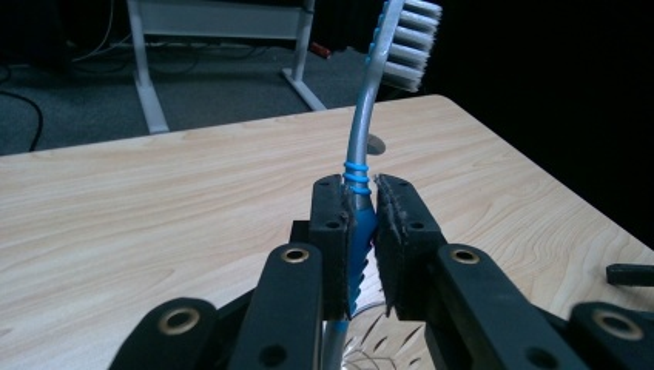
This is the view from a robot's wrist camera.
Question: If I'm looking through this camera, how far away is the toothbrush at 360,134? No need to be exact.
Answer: approx. 10 centimetres

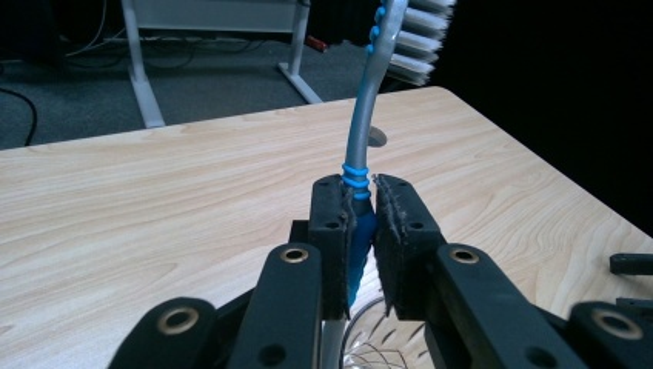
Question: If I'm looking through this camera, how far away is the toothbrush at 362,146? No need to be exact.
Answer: approx. 10 centimetres

